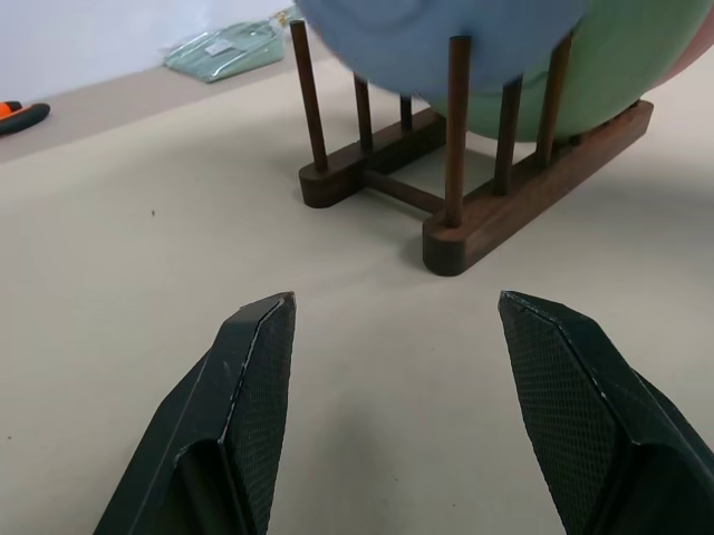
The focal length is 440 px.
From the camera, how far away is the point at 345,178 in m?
0.258

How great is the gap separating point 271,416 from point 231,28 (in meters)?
0.618

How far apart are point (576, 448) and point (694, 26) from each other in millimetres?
195

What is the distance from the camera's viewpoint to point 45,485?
13.5cm

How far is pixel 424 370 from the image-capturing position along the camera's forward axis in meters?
0.155

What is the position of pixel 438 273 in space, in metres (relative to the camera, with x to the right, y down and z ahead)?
(0.037, 0.002, 0.199)

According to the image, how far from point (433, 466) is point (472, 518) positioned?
0.017 metres

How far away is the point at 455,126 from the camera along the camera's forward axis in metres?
0.167

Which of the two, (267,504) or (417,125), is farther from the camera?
(417,125)

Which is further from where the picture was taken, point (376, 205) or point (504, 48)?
point (376, 205)

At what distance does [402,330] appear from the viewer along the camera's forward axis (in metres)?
0.174

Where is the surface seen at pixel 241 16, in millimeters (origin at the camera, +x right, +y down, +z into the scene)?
(-161, -358, 613)

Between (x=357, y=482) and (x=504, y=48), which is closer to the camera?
(x=357, y=482)

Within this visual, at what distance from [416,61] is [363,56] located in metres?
0.027

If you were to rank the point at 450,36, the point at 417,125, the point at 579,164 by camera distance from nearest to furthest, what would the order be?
the point at 450,36, the point at 579,164, the point at 417,125

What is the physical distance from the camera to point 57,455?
14.3 centimetres

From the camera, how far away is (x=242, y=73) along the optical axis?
51.1 cm

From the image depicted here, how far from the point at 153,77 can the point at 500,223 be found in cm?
51.0

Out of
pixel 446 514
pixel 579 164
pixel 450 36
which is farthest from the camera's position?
pixel 579 164

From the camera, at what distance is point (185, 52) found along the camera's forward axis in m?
0.549

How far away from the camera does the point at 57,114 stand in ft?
1.531

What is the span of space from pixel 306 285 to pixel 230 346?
0.128 m

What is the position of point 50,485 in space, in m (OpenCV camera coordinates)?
(-0.095, 0.067, 0.135)
